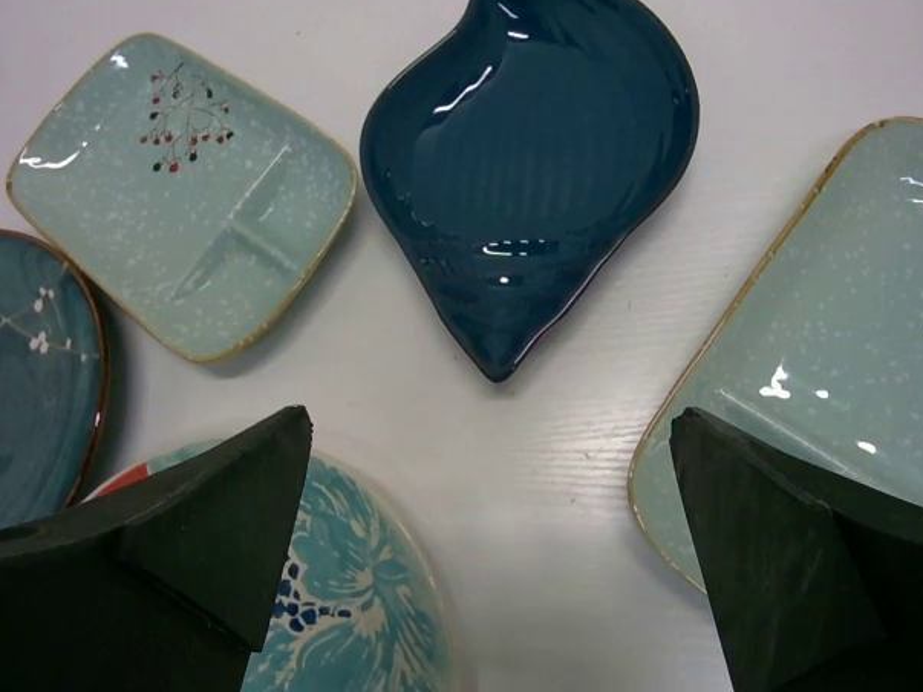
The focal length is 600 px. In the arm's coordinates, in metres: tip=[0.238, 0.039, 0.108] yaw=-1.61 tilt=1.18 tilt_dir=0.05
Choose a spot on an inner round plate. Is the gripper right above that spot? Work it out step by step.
Inner round plate: pixel (52, 343)
Going straight down, the gripper lands at: (555, 466)
Error right in the image ≈ -0.268 m
Error up in the image ≈ 0.070 m
Image right, in the arm's axes = (cos(yaw), sin(yaw)) = (cos(-1.61), sin(-1.61)) = (-0.039, -0.999)
Image up, in the arm's axes = (-sin(yaw), cos(yaw)) = (0.999, -0.039)
Move = error right * image right + error up * image up = -0.268 * (-0.039, -0.999) + 0.070 * (0.999, -0.039) = (0.080, 0.265) m
Target = tip + move = (0.238, 0.039) + (0.080, 0.265) = (0.318, 0.304) m
Distance to move = sqrt(0.080^2 + 0.265^2) = 0.277 m
Lined up (within 0.02 m)? 0.277 >= 0.02, so no
